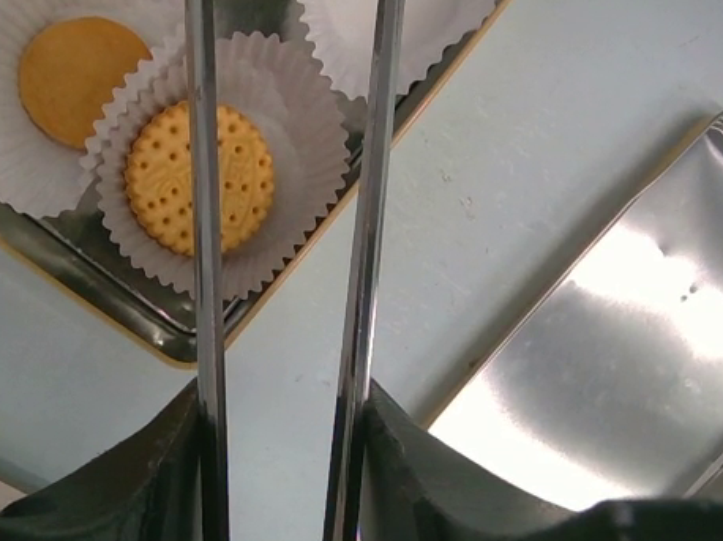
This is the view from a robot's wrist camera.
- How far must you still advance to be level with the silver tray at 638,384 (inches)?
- About 2.1 inches
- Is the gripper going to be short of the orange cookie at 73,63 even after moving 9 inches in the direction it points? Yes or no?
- No
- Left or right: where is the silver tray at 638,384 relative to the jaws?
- Right
